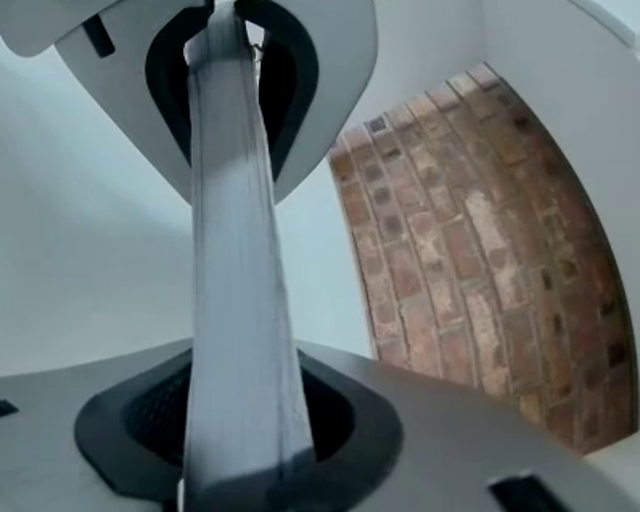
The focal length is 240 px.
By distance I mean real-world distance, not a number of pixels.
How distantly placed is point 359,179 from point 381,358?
399 mm

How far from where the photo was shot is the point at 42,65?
0.258 ft

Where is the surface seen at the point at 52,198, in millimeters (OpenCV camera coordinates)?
(-175, -32, 95)

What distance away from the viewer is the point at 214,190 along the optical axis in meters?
0.073

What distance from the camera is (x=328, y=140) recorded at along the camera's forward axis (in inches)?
3.01

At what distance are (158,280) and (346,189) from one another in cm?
51.0

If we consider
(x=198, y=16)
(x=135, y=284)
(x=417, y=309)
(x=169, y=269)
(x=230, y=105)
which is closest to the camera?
(x=198, y=16)

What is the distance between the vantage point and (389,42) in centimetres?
34.5

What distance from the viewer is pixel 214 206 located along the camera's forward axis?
0.074m

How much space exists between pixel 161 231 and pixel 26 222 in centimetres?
11.5

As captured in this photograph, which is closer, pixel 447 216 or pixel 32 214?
pixel 32 214

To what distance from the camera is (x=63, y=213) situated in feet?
0.336

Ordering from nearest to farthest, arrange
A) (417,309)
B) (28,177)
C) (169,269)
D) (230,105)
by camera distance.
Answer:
(230,105) < (28,177) < (169,269) < (417,309)

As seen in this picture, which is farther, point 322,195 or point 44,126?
point 322,195

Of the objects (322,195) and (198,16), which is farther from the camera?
(322,195)

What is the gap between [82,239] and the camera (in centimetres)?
11.5

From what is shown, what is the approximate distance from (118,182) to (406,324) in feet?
1.681

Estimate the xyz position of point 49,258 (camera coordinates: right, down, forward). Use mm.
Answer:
(-163, 10, 91)

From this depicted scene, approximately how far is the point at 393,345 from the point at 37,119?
0.602 meters

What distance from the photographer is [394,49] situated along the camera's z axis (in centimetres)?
35.9

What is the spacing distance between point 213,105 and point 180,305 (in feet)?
0.624

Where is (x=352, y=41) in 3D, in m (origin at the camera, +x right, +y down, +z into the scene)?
(0.012, -0.051, 0.048)

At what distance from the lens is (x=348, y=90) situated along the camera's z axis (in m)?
0.061
